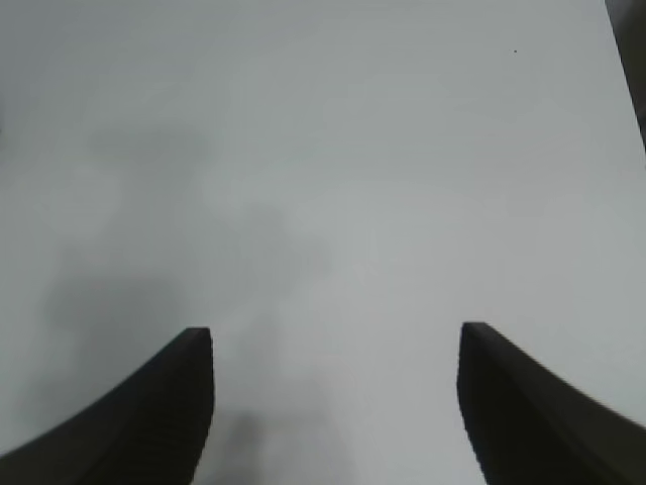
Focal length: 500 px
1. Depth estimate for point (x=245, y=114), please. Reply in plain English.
It's 41.6 centimetres away.
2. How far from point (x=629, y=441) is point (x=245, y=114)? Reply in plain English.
My estimate is 38.1 centimetres.
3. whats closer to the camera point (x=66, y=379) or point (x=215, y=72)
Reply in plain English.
Should be point (x=66, y=379).
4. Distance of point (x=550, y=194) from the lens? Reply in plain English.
Around 39.0 centimetres.
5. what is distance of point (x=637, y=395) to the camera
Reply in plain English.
Approximately 32.3 centimetres.
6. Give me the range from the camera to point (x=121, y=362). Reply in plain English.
It's roughly 32.1 centimetres from the lens.
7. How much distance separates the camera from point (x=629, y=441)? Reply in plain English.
Depth: 7.0 centimetres.
